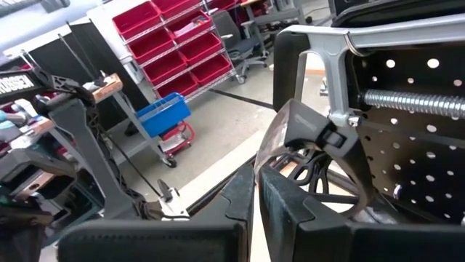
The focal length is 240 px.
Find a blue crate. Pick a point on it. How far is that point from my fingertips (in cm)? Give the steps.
Where the fingertips would meet: at (256, 172), depth ~ 10.9 cm
Blue crate: at (168, 111), depth ~ 247.8 cm
Ahead = object depth - fingertip depth = 247.8 - 10.9 = 236.9 cm
Right of the fingertips ~ -69.5 cm
Down from the fingertips ~ -23.3 cm
Total distance = sqrt(ahead**2 + right**2 + down**2) = sqrt(236.9**2 + (-69.5)**2 + (-23.3)**2) = 248.0 cm
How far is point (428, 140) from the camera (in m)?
0.174
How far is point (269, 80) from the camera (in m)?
3.266
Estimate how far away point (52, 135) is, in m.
2.098
